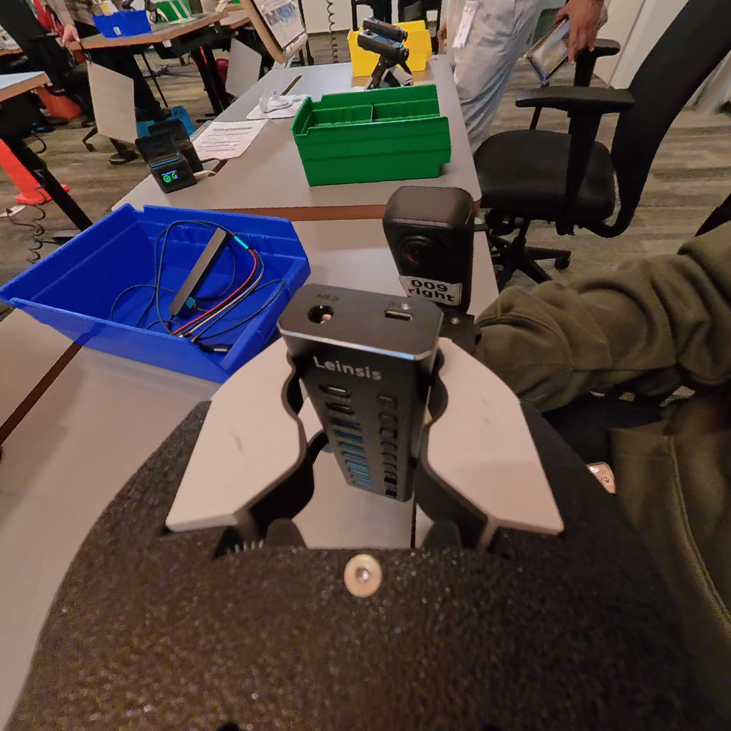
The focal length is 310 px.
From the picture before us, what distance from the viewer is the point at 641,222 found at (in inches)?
66.07

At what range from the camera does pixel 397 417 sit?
11.9 centimetres

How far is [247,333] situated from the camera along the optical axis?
350 millimetres

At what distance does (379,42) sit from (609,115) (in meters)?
2.926

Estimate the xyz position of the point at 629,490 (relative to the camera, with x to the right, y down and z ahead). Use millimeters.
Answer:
(240, 114, 279)

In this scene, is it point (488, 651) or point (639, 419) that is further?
point (639, 419)

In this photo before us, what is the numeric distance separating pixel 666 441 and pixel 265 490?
365 mm

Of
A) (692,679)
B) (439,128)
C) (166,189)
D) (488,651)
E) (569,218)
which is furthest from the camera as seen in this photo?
(569,218)

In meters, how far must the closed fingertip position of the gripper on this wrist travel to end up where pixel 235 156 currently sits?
0.869

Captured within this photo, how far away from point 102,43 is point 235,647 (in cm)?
360.4

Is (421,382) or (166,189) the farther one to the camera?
(166,189)

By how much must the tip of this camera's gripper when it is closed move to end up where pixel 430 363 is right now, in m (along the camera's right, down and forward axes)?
(0.021, 0.010, -0.045)

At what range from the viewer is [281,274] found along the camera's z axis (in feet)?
1.502

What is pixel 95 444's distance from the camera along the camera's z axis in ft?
1.116

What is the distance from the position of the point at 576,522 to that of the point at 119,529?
89 millimetres

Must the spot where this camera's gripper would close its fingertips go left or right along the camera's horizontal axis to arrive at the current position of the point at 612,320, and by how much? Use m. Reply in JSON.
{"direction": "right", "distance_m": 0.232}

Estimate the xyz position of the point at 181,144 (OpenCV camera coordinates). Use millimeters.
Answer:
(-411, -493, 684)

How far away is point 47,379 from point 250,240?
0.324 metres

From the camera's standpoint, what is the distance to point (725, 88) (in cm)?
233.5

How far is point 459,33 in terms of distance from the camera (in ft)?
3.486

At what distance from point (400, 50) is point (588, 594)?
1.055 metres

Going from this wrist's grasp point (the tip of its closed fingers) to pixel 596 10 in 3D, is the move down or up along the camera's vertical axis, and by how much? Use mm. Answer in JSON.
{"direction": "up", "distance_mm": 877}

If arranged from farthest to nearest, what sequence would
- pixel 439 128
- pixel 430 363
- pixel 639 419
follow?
pixel 439 128, pixel 639 419, pixel 430 363

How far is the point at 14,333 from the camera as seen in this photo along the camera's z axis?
463 mm

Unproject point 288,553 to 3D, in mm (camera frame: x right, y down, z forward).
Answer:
(-13, 32, 52)

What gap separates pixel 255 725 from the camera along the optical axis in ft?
0.118

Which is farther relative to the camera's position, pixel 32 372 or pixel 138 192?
pixel 138 192
